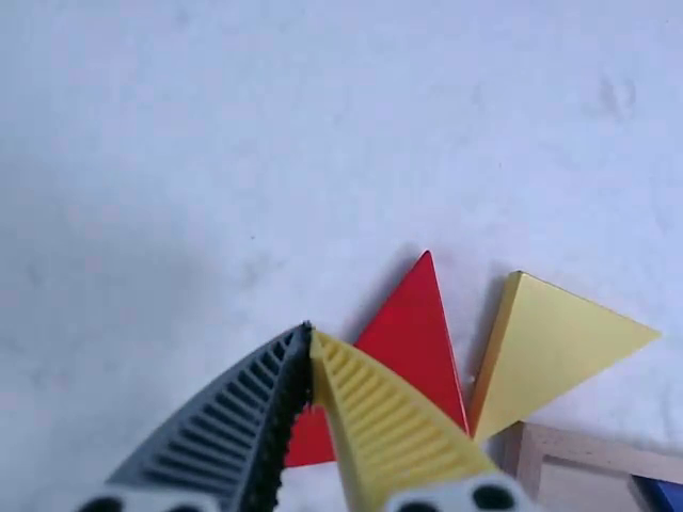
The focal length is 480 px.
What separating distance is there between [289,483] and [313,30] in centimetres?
16.4

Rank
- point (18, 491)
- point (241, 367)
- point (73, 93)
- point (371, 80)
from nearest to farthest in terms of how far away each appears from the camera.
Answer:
point (241, 367)
point (18, 491)
point (73, 93)
point (371, 80)

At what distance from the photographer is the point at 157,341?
15.5cm

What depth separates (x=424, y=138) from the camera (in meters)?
0.19

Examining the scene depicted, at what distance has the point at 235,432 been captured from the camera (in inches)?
3.47

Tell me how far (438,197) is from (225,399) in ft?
0.39

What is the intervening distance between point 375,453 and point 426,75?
0.515ft

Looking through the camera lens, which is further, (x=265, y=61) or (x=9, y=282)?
(x=265, y=61)

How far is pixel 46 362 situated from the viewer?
148 mm

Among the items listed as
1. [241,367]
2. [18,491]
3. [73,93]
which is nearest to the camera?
[241,367]

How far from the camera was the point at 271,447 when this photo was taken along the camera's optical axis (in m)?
0.09

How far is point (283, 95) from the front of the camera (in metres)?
0.18

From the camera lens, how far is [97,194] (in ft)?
0.52

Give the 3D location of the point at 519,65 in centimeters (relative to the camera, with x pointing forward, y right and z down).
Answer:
(20.6, 7.6, -8.2)

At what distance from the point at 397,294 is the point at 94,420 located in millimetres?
104

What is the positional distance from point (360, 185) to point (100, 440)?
0.393 ft

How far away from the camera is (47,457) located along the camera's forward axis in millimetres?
144

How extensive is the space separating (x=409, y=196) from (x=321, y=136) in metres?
0.04

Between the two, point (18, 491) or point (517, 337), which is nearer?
point (18, 491)

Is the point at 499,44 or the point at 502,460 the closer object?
the point at 502,460

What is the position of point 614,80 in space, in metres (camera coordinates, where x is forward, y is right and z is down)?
(0.217, 0.122, -0.079)

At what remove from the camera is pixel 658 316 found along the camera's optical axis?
0.20m

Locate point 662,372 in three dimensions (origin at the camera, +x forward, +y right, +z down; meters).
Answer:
(0.196, 0.130, 0.047)
